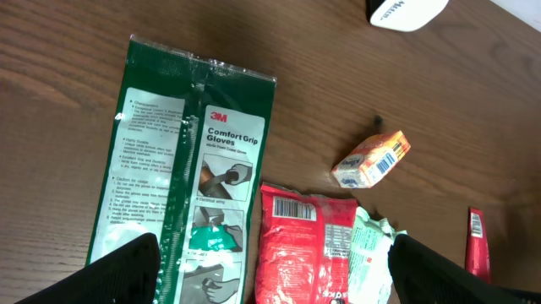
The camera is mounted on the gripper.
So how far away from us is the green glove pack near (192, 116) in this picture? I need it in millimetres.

253 millimetres

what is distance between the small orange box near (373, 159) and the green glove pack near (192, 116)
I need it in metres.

0.182 metres

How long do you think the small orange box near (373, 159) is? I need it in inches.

3.4 inches

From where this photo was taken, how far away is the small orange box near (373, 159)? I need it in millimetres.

277 millimetres

